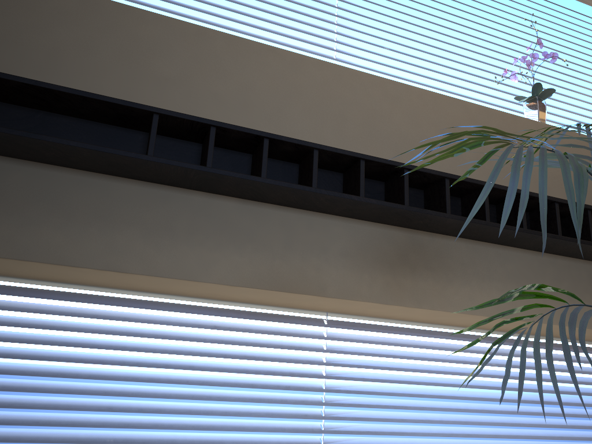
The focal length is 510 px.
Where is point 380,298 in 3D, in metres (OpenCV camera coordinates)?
(0.37, 0.27, 2.22)

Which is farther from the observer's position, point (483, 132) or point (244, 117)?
point (244, 117)

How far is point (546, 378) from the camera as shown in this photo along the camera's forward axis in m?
2.87

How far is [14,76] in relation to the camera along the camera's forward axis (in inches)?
67.4

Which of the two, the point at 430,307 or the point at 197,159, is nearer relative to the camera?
the point at 197,159

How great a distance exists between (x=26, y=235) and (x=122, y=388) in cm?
74

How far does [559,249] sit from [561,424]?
3.34 ft

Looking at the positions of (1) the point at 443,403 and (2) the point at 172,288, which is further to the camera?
(1) the point at 443,403

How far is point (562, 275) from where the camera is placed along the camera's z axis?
264 centimetres

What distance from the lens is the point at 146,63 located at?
2.12 meters

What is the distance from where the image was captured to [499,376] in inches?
109

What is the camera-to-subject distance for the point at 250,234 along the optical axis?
2.09 metres

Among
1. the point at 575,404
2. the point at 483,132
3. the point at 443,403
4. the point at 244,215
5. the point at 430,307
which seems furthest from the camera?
the point at 575,404

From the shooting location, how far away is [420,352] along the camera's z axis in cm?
266

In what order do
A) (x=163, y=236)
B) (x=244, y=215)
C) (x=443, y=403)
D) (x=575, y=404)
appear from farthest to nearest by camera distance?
(x=575, y=404)
(x=443, y=403)
(x=244, y=215)
(x=163, y=236)

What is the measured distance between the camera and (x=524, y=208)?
0.81 metres

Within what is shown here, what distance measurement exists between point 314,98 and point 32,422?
1781 millimetres

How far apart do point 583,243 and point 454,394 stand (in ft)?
3.21

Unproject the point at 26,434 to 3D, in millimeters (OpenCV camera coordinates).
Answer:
(-1018, 753, 1939)

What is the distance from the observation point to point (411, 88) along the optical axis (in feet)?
8.55

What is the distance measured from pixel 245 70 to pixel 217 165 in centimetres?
50

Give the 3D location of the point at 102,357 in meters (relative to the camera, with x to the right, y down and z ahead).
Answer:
(-0.79, 0.50, 2.10)

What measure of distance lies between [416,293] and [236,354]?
85 centimetres
